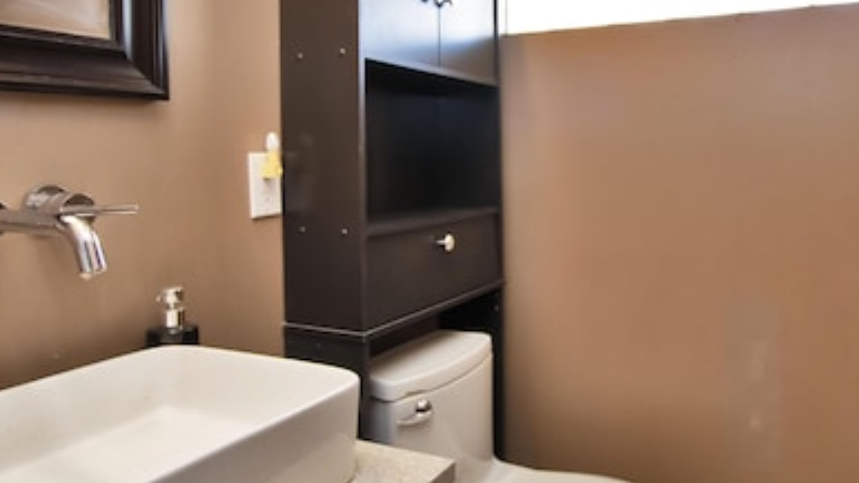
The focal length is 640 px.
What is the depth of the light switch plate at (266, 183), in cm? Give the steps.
Edges: (263, 151), (265, 218)
Physical size ≈ 12.5 cm
Size in the image = √((265 - 263)² + (218 - 151)²) = 67 px
Depth = focal length × physical size / size in the image = 640 × 12.5 / 67 = 119.4 cm
